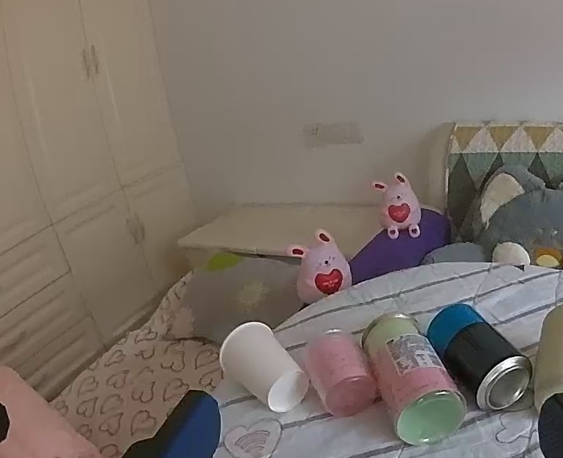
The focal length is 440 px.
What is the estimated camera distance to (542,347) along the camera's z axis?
0.342 meters

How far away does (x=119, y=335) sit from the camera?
201.4 centimetres

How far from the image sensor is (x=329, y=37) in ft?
4.918

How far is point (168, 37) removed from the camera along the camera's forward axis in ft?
6.576

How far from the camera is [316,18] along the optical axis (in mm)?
1499

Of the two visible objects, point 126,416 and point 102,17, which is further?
point 102,17

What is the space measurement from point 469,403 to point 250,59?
1667mm

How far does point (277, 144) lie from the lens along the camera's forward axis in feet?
6.045

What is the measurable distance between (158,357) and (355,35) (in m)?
1.279

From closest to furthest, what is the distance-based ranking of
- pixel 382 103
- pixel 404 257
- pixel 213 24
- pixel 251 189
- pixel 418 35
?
1. pixel 404 257
2. pixel 418 35
3. pixel 382 103
4. pixel 213 24
5. pixel 251 189

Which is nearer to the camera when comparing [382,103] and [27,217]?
[382,103]

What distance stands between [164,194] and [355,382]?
193.7cm

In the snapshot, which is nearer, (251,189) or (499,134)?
(499,134)

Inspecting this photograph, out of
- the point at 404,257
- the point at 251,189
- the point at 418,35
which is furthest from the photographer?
the point at 251,189

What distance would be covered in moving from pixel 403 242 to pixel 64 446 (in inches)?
37.81

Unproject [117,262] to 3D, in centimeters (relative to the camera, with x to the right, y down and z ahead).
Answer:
(-78.8, 14.1, 200.5)

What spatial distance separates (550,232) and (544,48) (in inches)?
22.72

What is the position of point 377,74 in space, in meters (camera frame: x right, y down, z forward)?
(0.310, -0.537, 1.437)

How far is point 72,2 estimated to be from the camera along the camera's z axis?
1.685 m

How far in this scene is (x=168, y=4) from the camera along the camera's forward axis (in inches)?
75.74

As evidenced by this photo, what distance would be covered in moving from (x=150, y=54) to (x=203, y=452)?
226.6cm

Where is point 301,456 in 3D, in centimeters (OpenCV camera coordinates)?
(1.2, 20.9, 37.2)

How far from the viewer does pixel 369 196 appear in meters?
1.654
